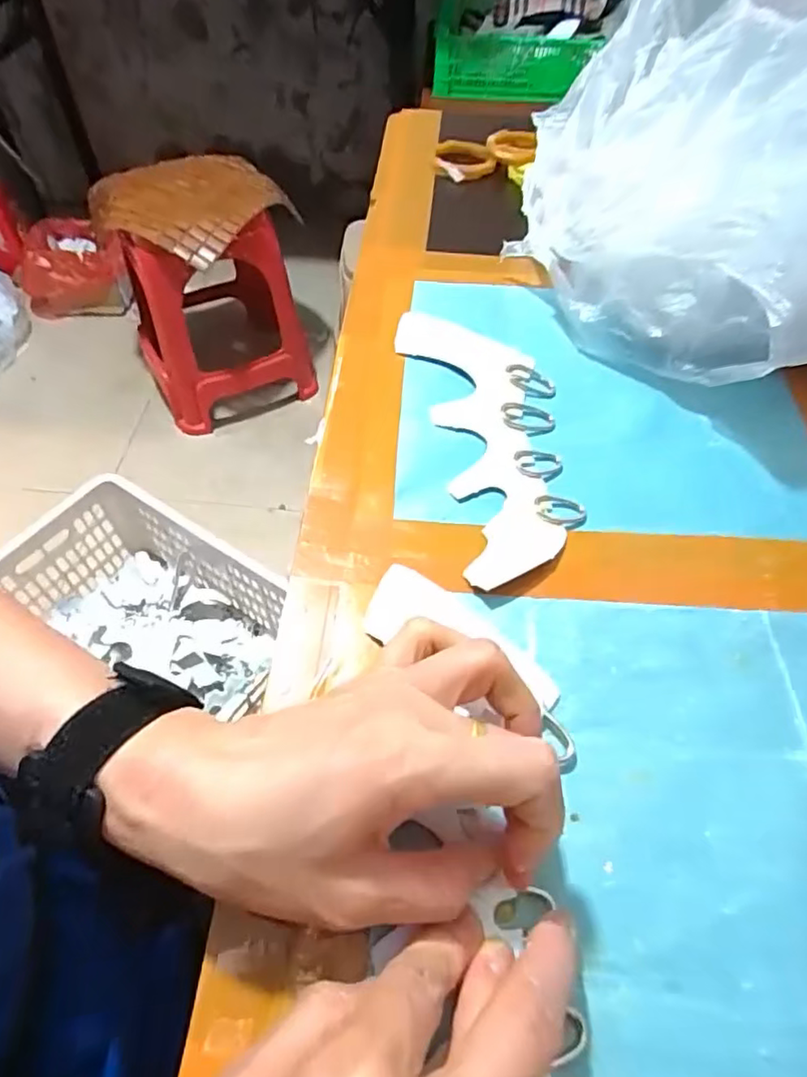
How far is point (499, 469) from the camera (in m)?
0.356
